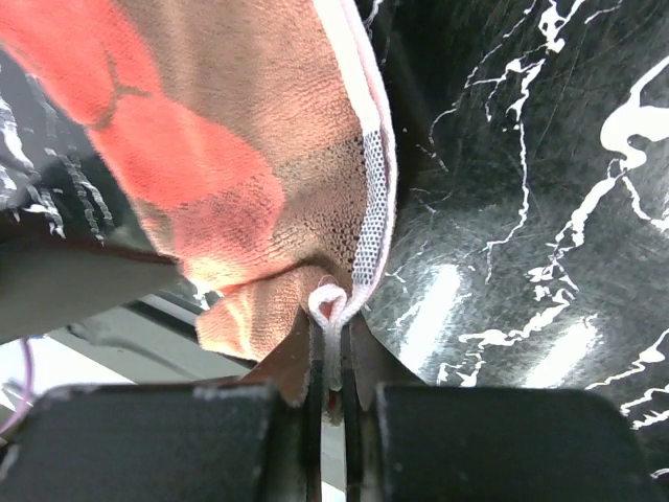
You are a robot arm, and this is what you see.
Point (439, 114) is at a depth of 5.2 in.
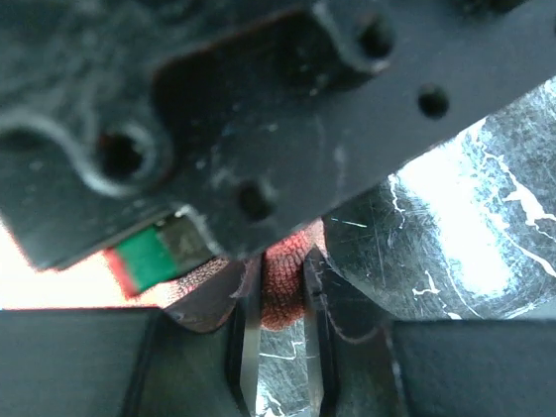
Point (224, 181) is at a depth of 1.2 in.
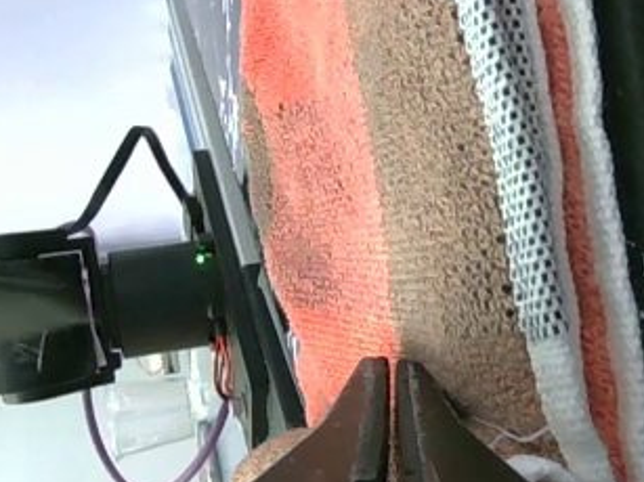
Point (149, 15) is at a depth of 27.0 in.
